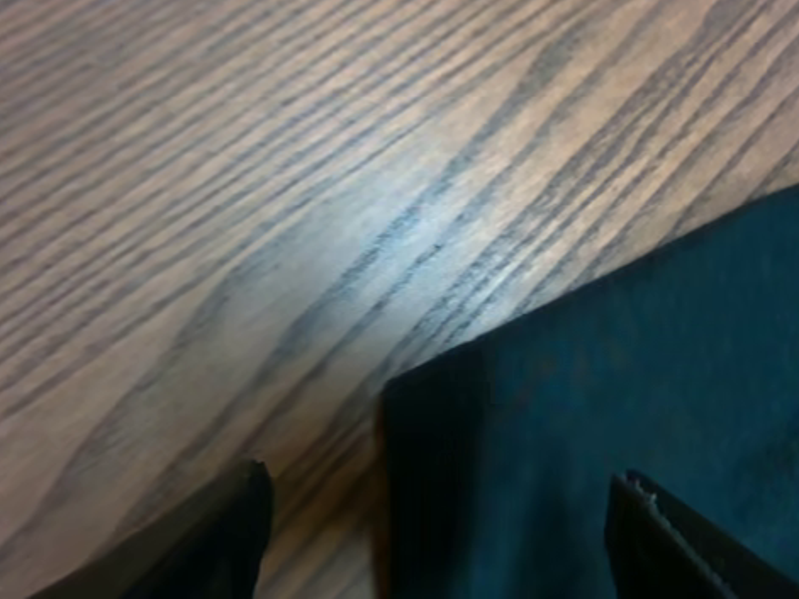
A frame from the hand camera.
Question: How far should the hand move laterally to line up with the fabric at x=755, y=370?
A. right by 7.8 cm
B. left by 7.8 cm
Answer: A. right by 7.8 cm

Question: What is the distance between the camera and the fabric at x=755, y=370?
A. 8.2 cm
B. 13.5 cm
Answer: B. 13.5 cm

